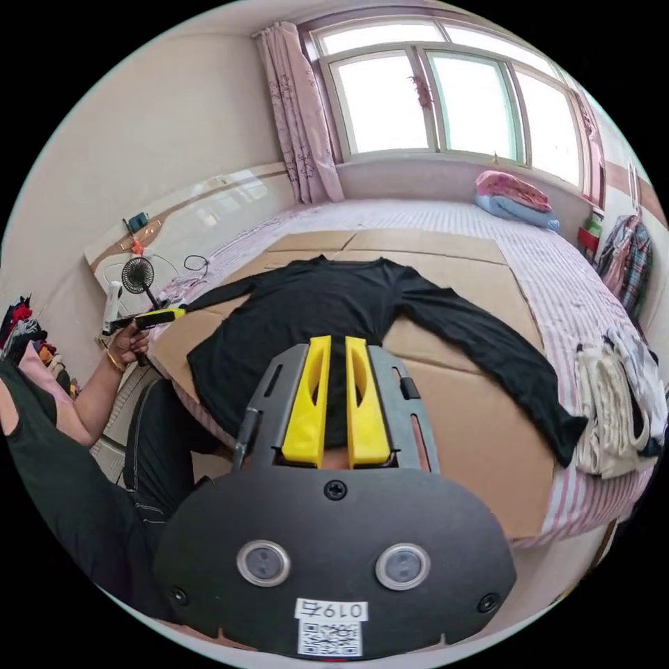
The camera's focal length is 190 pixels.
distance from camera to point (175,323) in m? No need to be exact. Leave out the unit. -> 0.78
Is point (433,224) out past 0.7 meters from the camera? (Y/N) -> Y
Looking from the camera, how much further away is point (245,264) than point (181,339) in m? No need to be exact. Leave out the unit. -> 0.43
